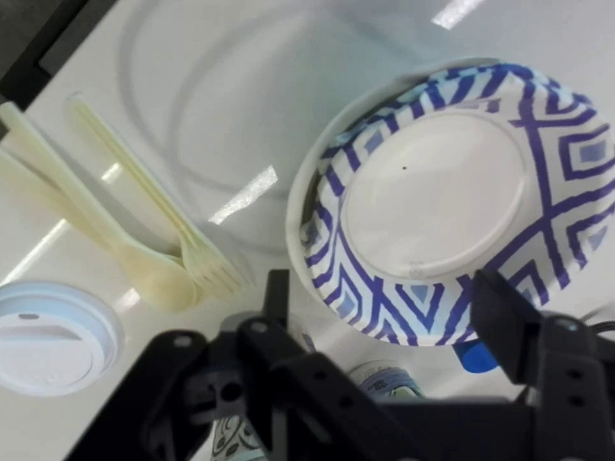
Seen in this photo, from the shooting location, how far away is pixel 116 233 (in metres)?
0.262

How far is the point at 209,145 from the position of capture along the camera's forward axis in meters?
0.257

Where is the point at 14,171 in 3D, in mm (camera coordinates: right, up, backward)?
(-154, 31, -244)

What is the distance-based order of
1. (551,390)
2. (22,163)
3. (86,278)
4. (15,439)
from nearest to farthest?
(551,390), (22,163), (86,278), (15,439)

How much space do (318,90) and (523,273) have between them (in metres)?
0.151

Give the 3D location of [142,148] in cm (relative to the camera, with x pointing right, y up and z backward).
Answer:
(-8.9, 4.4, -25.2)

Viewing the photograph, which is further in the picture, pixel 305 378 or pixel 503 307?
pixel 503 307

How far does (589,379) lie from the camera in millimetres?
94

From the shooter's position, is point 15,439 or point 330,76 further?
point 15,439

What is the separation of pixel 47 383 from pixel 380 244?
0.241 m

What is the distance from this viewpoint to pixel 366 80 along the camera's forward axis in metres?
0.249

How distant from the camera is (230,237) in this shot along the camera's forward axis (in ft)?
0.959

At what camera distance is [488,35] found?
0.804 ft

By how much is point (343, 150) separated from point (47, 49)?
25.5 cm

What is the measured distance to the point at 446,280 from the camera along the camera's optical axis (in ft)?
0.921

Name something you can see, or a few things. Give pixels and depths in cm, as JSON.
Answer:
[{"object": "pale fork", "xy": [156, 202], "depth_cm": 26.8}, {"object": "pale spoon", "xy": [158, 278], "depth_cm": 28.3}, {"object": "flat white lid", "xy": [40, 355], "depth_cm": 29.9}]

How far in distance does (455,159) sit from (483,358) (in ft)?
0.429

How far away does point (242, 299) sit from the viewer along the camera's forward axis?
32.0 cm
